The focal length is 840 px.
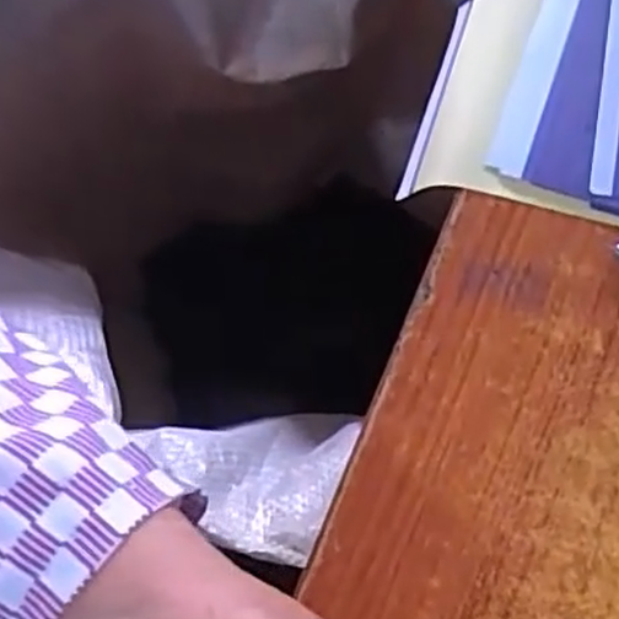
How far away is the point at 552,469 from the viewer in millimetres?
276

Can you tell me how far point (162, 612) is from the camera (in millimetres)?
205

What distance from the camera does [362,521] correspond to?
27.9 centimetres

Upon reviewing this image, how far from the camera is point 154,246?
76.2 cm

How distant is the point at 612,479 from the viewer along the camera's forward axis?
270 mm

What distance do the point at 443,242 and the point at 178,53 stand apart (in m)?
0.322

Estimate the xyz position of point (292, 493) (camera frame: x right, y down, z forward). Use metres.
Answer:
(-0.008, 0.087, 0.398)

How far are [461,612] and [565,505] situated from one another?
0.051 metres

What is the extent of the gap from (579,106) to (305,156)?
0.377 meters

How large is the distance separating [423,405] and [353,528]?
0.161 feet

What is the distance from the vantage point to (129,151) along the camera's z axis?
653mm

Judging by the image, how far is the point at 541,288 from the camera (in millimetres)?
300

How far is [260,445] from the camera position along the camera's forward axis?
451mm

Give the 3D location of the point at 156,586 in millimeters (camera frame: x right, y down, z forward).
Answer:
(-38, 69, 211)

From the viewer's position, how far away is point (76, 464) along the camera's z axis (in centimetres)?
23.1

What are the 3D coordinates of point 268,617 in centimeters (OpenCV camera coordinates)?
(-1.0, 7.5, 20.0)
